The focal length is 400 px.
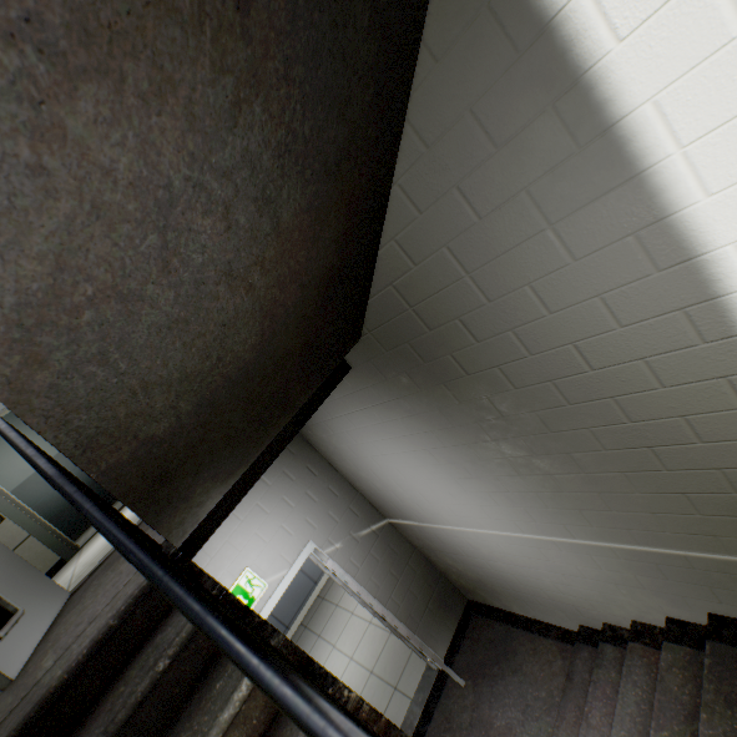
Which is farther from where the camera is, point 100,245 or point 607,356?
point 607,356

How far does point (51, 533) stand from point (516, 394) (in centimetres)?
635

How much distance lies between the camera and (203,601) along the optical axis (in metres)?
0.73

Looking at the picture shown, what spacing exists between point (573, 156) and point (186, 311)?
4.18 ft

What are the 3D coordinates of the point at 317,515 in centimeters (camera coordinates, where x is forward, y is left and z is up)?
(406, 53, -152)

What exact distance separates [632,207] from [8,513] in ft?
23.5

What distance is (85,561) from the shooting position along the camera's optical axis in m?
3.85

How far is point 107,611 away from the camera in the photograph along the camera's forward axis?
5.60ft

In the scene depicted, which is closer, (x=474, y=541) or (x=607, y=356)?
(x=607, y=356)

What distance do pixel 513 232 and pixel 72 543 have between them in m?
6.71

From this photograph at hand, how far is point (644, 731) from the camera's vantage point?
2542 mm

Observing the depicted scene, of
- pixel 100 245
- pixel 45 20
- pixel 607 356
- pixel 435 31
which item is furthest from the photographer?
pixel 607 356

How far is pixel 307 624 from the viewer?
659 cm

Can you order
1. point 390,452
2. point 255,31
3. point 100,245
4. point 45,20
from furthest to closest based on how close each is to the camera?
point 390,452, point 255,31, point 100,245, point 45,20

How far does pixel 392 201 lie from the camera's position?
177cm

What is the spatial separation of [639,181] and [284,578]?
3884mm

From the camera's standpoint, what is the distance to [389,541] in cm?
444

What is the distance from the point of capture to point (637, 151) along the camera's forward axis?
1.22 m

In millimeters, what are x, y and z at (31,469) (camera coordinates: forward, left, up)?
(8131, 7087, -2130)

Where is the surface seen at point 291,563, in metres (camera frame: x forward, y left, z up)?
(3.79, 0.75, -1.88)

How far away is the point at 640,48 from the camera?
1.08m

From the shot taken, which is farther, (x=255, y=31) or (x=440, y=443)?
(x=440, y=443)

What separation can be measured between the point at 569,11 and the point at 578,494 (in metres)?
2.27
